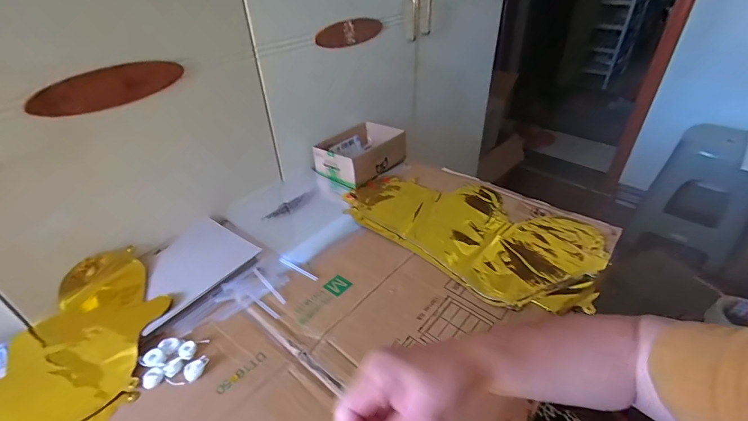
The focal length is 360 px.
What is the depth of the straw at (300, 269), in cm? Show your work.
Edges: (279, 258), (317, 280)
Physical size ≈ 6.9 cm
Size in the image = √((317 − 279)² + (280 − 258)²) = 44 px
Depth = focal length × physical size / size in the image = 360 × 6.9 / 44 = 56.5 cm
